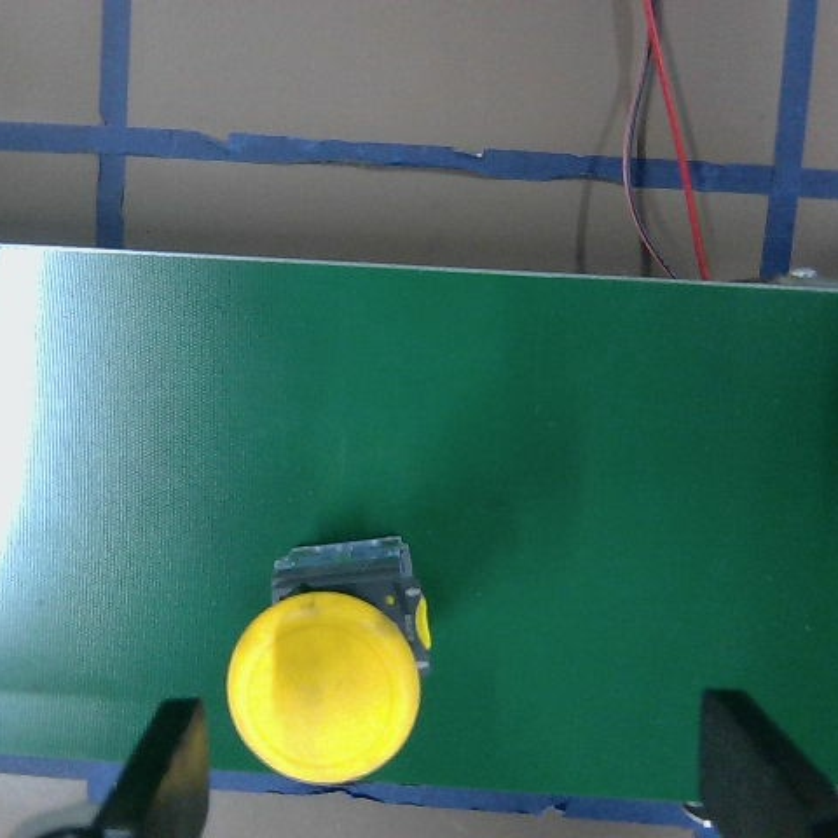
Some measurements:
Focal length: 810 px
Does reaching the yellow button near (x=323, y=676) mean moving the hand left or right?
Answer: Left
